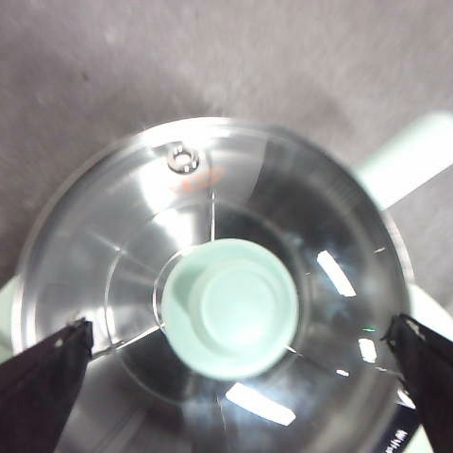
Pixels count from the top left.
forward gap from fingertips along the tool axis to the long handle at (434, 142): 13 cm
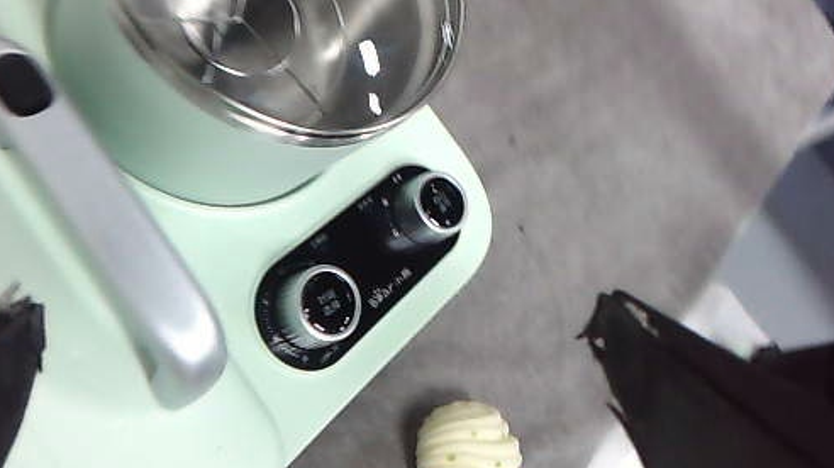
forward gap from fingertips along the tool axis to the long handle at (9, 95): 13 cm
